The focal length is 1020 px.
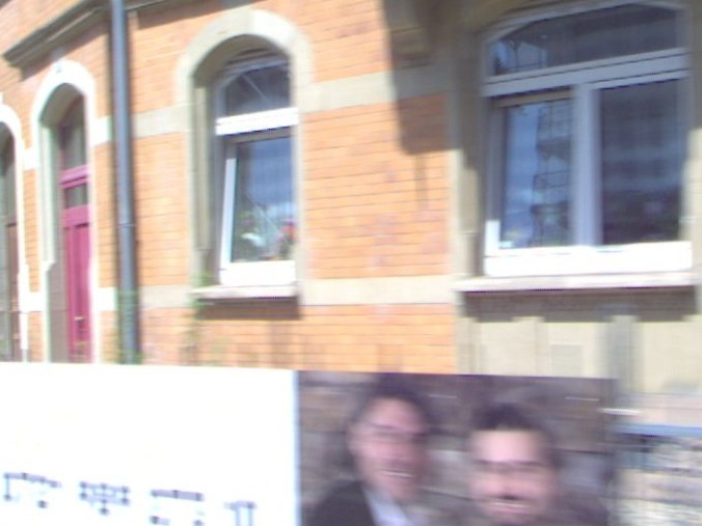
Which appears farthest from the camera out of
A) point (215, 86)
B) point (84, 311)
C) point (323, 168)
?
point (84, 311)

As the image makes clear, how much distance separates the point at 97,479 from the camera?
4.35 metres

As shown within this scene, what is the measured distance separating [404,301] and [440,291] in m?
0.34

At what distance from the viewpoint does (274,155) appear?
9.31 m

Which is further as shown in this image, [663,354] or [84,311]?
[84,311]

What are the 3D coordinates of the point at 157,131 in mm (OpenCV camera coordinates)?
(-1702, -1118, 9341)

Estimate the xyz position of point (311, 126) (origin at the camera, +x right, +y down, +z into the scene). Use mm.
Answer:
(-302, -1051, 8279)

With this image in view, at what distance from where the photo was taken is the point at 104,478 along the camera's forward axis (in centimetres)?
432

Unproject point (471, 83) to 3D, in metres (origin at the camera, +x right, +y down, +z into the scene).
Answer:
(0.90, -1.25, 7.48)

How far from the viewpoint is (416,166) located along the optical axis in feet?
25.0

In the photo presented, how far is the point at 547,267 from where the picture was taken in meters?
7.24

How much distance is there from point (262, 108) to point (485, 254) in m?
2.80

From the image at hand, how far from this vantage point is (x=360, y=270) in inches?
314

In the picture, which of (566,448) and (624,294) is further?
(624,294)

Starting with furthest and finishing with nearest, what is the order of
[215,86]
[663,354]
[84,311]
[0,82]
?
1. [0,82]
2. [84,311]
3. [215,86]
4. [663,354]

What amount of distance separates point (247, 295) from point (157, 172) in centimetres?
156

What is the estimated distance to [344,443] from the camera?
3581mm

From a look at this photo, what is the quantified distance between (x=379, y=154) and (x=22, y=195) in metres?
5.81

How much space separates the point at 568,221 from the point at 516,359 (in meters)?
1.06

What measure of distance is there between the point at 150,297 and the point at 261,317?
1.37 meters

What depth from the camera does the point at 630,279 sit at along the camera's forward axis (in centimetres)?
650

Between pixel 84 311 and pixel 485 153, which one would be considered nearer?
pixel 485 153

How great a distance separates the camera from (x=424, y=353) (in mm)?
7609
